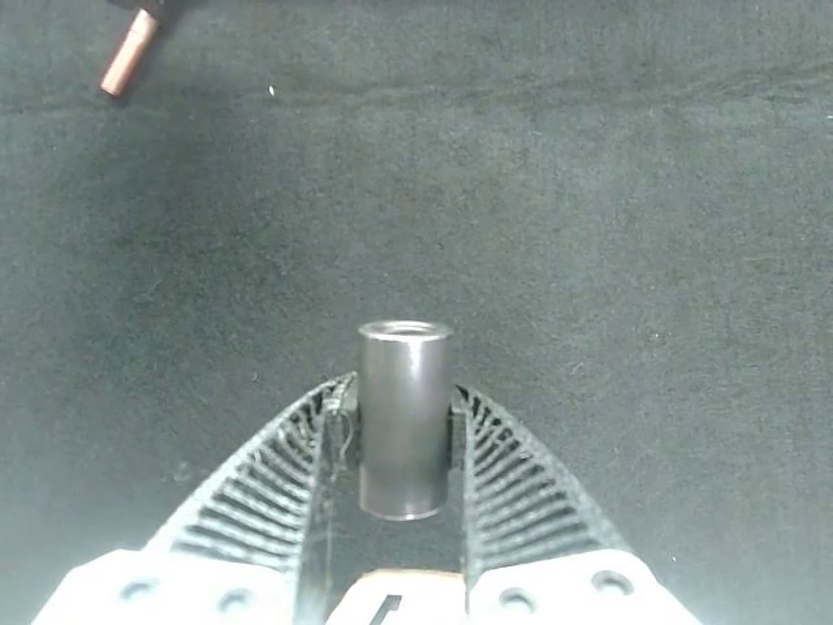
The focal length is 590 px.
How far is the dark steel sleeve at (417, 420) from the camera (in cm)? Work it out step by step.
True span ≈ 1.8 cm
Edges: (361, 420), (449, 420)
Span in the image = 449 − 361 = 88 px
Distance from the camera = focal length × true span / span in the image = 590 × 1.8 / 88 = 12.1 cm
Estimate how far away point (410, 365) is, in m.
0.119
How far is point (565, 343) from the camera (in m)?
0.255
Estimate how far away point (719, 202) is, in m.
0.259
